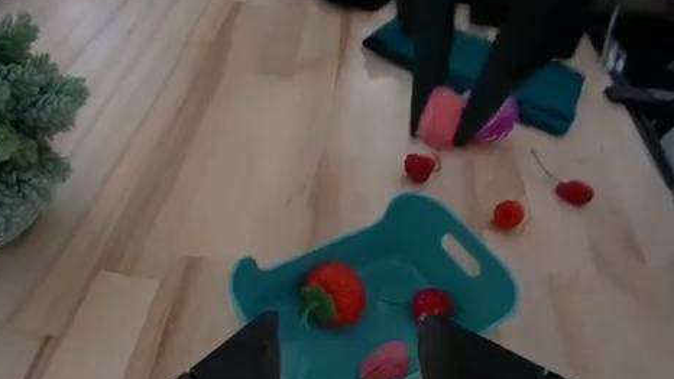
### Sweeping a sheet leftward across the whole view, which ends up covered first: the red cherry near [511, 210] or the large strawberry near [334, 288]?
the red cherry

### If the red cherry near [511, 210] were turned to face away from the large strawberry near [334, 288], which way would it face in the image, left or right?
right

